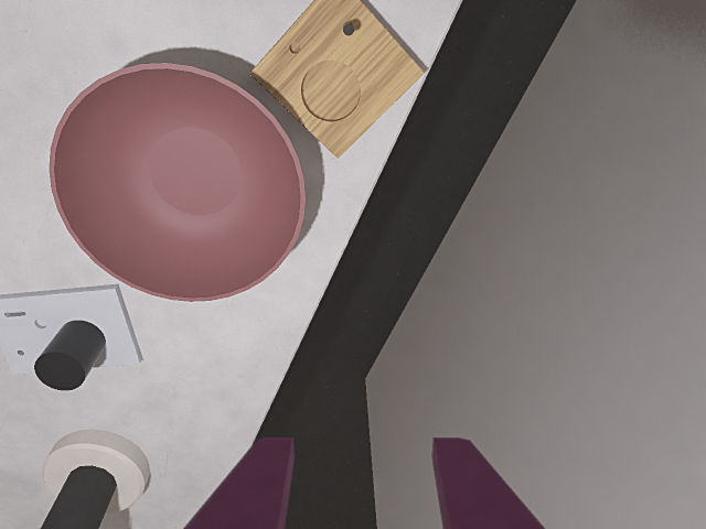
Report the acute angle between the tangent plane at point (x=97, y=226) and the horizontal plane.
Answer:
61 degrees
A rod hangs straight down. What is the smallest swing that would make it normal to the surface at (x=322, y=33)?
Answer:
0 degrees
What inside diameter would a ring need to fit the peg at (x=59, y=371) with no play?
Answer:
4 cm
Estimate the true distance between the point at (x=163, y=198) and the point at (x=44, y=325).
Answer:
15 cm
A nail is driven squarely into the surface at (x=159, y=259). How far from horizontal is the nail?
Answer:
38 degrees
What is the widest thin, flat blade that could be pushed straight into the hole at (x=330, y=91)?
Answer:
4 cm
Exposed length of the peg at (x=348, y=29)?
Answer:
2 cm
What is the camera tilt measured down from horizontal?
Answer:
62 degrees
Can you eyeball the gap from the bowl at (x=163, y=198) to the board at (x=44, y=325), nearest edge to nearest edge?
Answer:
5 cm
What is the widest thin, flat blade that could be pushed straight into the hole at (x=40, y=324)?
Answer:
1 cm
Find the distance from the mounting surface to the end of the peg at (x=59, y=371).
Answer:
4 cm
